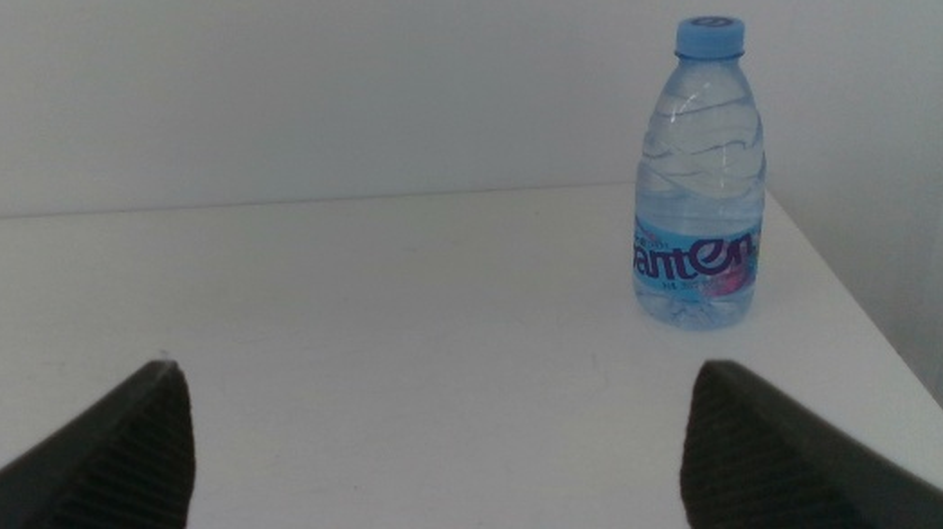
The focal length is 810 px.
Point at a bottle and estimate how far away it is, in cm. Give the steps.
Pixel: (702, 162)
Edges: (691, 328), (711, 16)
Apparent size = sqrt((711 - 691)^2 + (328 - 16)^2) = 313 px
Physical size ≈ 16.7 cm
Depth = focal length * physical size / apparent size = 810 * 16.7 / 313 = 43.2 cm
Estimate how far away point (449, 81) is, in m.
0.599
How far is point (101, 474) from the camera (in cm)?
8.8
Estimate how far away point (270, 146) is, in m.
0.630
